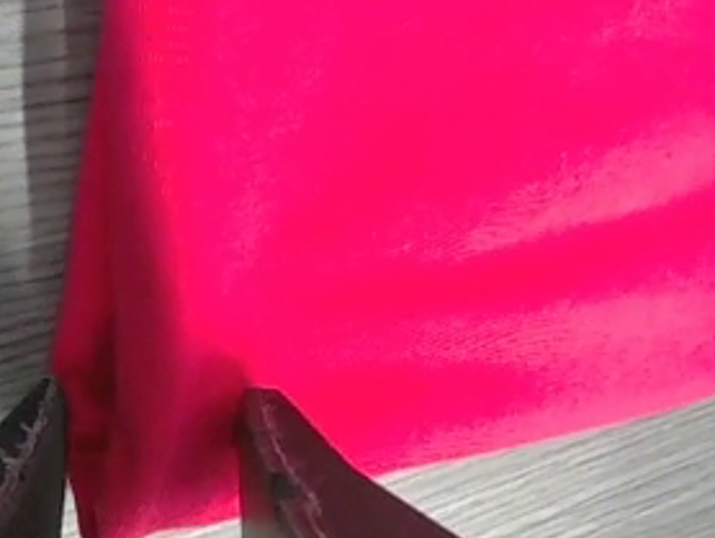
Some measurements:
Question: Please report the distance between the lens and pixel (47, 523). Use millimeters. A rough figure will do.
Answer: 111mm

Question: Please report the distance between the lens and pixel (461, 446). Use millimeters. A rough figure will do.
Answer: 191mm

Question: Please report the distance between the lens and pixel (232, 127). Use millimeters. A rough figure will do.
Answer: 141mm

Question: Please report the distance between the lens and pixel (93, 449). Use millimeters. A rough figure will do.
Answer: 149mm

